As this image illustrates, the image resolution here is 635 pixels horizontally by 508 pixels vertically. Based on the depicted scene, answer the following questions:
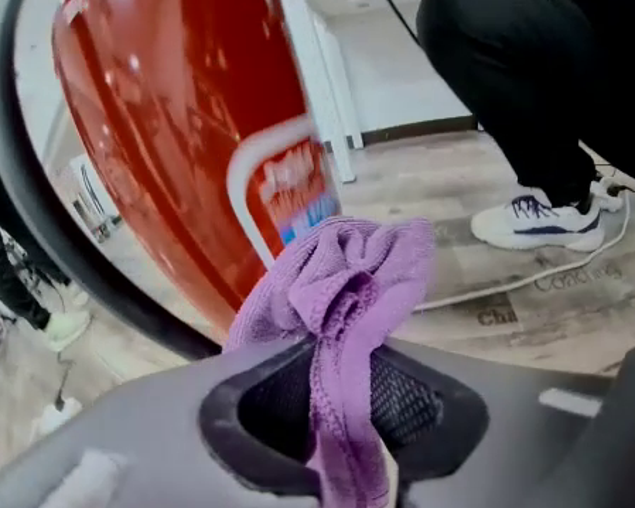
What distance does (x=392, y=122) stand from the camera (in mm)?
1020

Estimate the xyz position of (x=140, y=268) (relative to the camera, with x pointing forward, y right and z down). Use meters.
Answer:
(0.800, -0.766, 0.076)

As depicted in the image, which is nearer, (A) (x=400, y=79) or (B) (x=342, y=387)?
(B) (x=342, y=387)

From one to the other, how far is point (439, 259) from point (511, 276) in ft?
0.454

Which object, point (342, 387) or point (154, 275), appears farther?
point (154, 275)

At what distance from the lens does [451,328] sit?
0.282 metres

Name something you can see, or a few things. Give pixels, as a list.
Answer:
- cloth (344, 299)

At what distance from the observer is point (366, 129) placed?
1.082m

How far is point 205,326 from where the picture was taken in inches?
17.14

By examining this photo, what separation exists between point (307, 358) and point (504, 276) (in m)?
0.391

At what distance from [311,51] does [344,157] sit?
37.3 centimetres

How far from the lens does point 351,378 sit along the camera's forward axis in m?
0.092

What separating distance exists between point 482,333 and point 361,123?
1180mm

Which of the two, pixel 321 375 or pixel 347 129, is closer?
pixel 321 375

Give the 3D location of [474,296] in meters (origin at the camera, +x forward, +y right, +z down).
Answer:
(0.298, 0.254, 0.075)

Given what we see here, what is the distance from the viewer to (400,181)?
67.9cm

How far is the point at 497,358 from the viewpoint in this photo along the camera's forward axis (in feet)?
0.721

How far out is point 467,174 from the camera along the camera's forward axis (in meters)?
0.589
